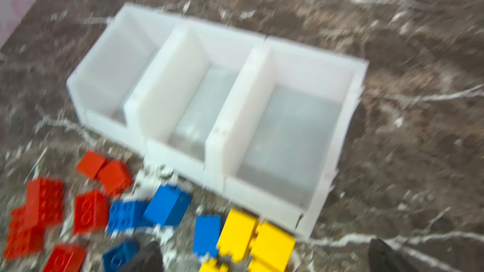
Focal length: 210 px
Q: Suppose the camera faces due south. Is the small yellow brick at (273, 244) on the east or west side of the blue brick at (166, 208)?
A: West
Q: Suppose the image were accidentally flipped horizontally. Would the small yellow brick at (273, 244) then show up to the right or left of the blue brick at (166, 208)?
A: Left
